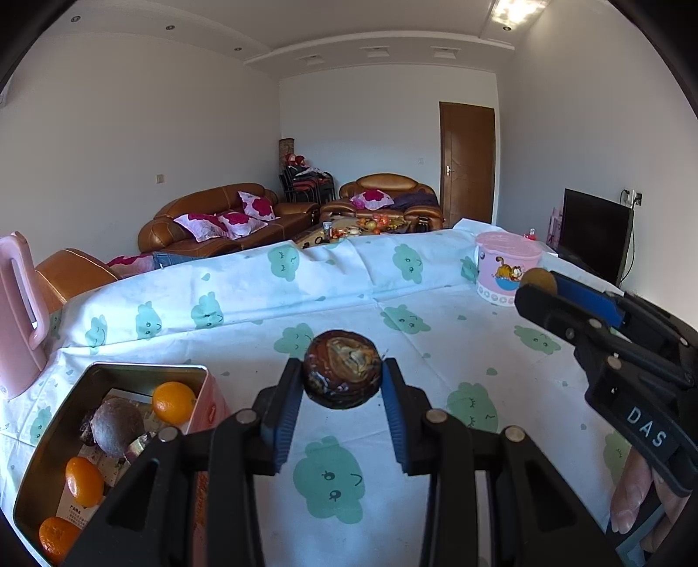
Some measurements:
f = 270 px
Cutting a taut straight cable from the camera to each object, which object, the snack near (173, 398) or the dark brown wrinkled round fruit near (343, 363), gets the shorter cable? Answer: the dark brown wrinkled round fruit
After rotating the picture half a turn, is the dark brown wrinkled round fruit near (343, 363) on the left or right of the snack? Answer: left
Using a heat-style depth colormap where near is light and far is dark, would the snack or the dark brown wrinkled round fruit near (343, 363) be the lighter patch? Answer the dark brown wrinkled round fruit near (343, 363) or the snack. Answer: the dark brown wrinkled round fruit
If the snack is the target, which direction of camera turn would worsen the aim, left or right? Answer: right
